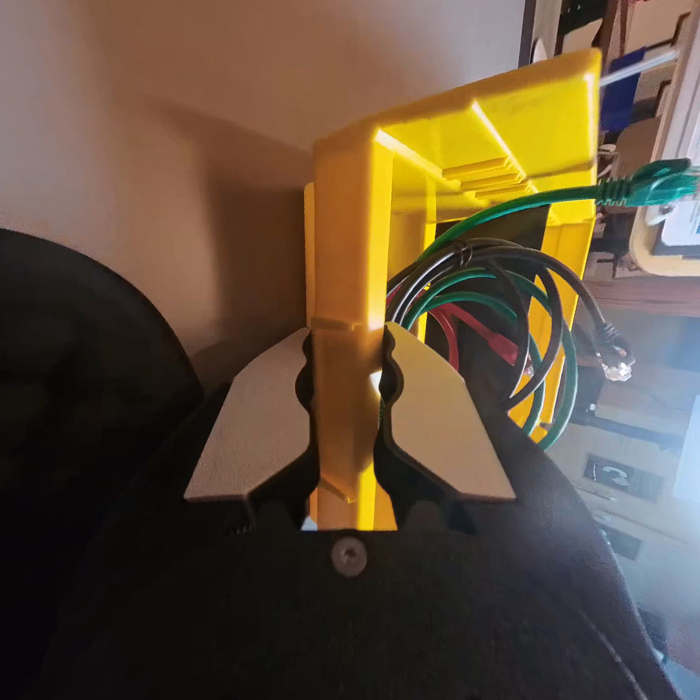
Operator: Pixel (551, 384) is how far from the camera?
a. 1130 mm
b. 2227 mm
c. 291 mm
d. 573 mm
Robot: c
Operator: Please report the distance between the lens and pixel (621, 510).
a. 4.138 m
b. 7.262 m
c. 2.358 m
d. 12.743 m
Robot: a
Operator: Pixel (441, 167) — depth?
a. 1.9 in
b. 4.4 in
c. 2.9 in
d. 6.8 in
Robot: b
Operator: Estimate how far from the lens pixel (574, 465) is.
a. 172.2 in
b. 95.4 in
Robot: a
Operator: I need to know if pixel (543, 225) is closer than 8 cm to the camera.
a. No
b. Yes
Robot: a
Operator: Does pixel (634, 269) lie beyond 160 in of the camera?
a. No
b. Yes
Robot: a
